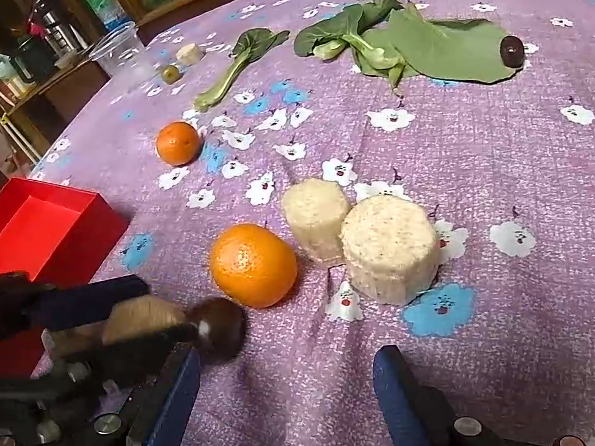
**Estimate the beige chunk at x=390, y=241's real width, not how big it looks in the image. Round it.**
3 centimetres

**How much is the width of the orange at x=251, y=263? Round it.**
4 centimetres

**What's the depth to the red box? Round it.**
30 centimetres

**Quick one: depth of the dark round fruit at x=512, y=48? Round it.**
19 centimetres

